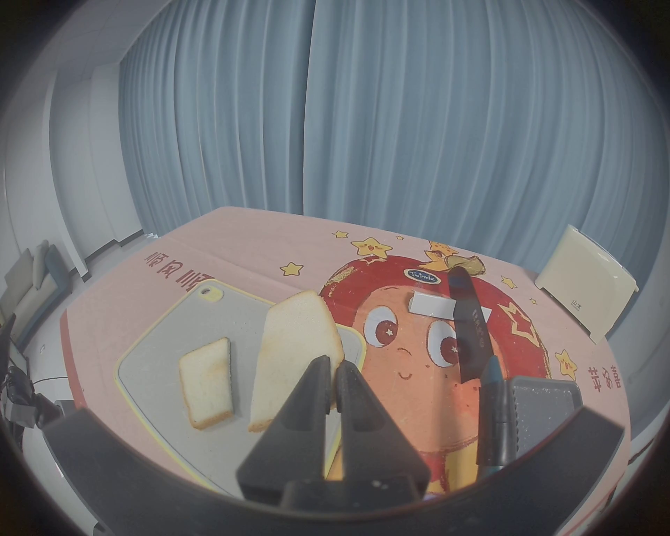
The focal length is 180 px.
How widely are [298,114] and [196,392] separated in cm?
103.4

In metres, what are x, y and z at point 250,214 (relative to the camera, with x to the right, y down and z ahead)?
(-0.245, -0.156, 0.488)

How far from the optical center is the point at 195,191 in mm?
1200

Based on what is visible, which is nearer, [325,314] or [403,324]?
[325,314]

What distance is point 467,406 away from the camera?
0.126 metres

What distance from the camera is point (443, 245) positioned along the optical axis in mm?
394

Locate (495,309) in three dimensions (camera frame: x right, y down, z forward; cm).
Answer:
(26.3, 6.7, 23.3)

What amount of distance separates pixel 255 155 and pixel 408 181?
85.0cm

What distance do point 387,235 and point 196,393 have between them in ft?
1.408

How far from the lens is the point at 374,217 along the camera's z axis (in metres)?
0.904

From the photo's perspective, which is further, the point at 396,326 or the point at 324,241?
the point at 324,241

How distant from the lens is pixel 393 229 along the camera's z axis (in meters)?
0.893

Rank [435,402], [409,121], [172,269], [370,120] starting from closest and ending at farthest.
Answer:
[435,402] < [172,269] < [409,121] < [370,120]

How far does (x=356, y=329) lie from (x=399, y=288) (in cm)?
10.4

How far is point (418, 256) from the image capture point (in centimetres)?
34.6

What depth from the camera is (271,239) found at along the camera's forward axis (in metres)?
0.366

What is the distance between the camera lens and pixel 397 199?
805 millimetres

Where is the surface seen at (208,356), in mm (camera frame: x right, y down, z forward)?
(-124, 87, 146)

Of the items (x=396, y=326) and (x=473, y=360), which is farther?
(x=396, y=326)

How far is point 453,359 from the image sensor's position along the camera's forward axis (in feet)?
0.559

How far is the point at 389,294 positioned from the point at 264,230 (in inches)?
12.23

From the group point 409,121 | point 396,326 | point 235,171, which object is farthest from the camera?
point 235,171

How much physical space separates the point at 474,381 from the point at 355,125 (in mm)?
924
